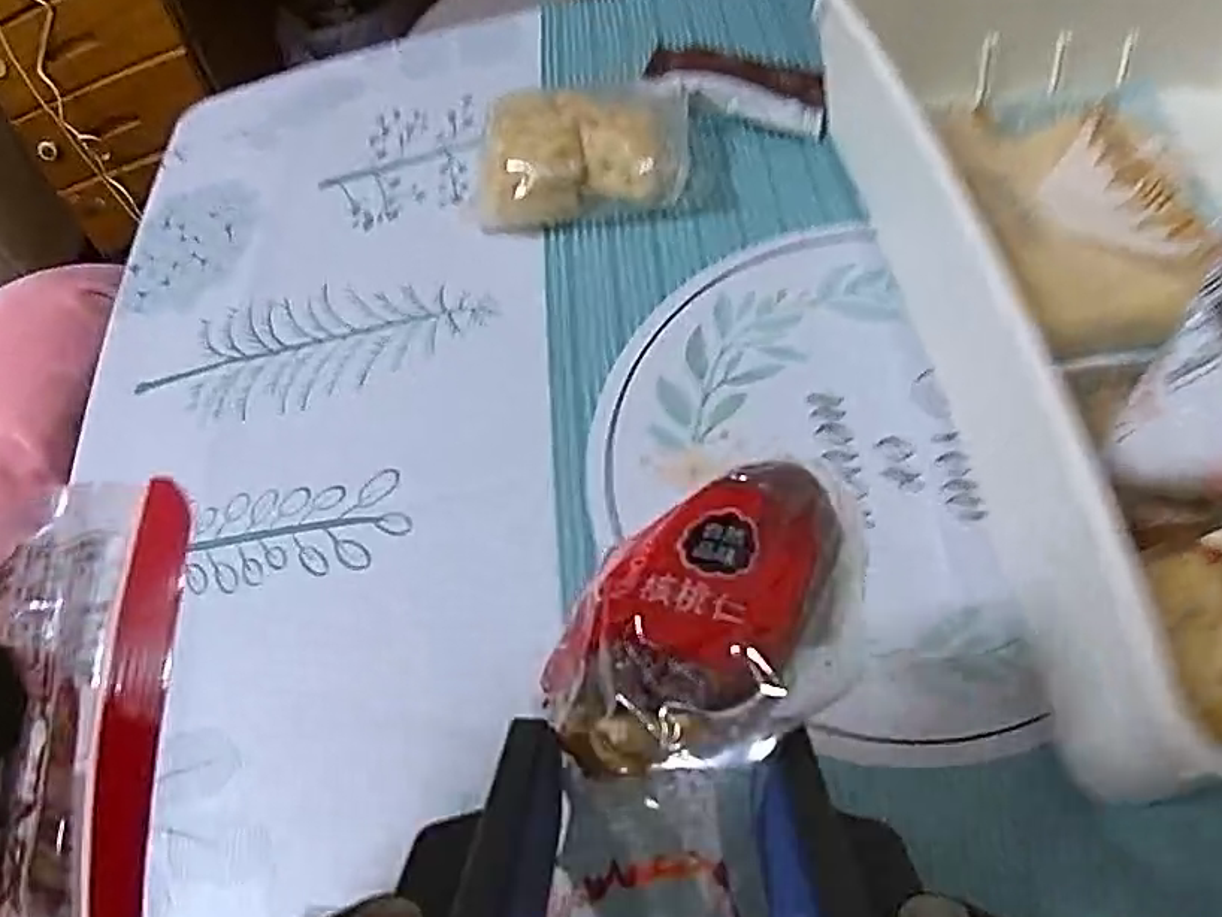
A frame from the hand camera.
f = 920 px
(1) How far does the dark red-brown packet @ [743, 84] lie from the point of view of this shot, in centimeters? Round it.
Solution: 37 cm
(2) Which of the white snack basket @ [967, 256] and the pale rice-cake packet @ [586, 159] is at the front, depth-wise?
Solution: the white snack basket
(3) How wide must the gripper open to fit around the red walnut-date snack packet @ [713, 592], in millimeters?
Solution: 45 mm
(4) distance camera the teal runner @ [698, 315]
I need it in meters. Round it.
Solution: 0.33 m
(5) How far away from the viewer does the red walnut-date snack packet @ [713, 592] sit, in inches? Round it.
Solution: 5 in
